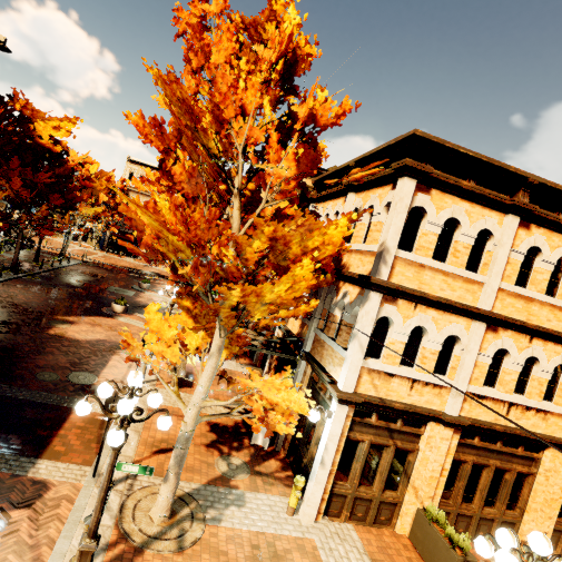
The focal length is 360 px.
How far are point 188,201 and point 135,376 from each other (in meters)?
3.18

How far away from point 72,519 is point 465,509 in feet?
32.6

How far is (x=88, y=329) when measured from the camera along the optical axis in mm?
17679

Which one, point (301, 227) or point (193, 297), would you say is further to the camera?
point (193, 297)

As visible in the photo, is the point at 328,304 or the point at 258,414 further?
the point at 328,304

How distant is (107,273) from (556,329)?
115 ft

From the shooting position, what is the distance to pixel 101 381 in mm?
12980

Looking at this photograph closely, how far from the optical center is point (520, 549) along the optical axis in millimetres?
4843

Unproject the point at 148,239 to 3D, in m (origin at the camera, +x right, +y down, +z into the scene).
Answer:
(-2.83, -0.89, 7.39)

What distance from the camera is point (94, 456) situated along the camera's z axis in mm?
9030

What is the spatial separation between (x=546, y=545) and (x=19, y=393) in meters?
12.7

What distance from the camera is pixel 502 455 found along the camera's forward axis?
10.5 metres

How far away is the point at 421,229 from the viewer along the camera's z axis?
9035mm

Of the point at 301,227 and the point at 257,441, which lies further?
the point at 257,441

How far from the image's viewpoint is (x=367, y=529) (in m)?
9.61

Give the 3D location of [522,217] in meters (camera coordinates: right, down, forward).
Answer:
(6.15, -1.65, 9.43)

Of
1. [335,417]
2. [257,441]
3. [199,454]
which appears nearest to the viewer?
[335,417]

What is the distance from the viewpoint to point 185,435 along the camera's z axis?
7558 millimetres

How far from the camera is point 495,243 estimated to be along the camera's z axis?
30.7ft

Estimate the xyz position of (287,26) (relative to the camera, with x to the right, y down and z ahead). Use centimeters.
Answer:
(11, -470, 637)

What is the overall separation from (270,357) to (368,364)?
7346 mm

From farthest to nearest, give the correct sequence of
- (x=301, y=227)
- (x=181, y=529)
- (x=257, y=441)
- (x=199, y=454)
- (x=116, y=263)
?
(x=116, y=263), (x=257, y=441), (x=199, y=454), (x=181, y=529), (x=301, y=227)

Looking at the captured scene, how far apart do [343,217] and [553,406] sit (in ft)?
28.7
